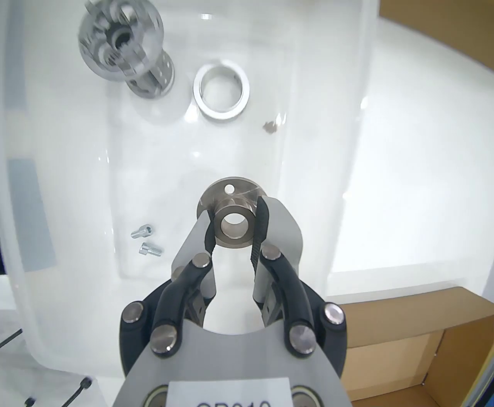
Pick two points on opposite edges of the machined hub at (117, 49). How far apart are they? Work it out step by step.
True size ≈ 5.4 cm
Edges: (79, 49), (163, 49)
Size in pixels = 163 − 79 = 84 px
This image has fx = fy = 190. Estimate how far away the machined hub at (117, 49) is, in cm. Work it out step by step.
Depth = focal length × true size ÷ size in pixels = 190 × 5.4 ÷ 84 = 12.2 cm
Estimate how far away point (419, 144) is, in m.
0.195
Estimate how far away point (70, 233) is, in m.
0.186
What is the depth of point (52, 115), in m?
0.167
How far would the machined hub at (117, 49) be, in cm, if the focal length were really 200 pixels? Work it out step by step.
Depth = focal length × true size ÷ size in pixels = 200 × 5.4 ÷ 84 = 12.9 cm
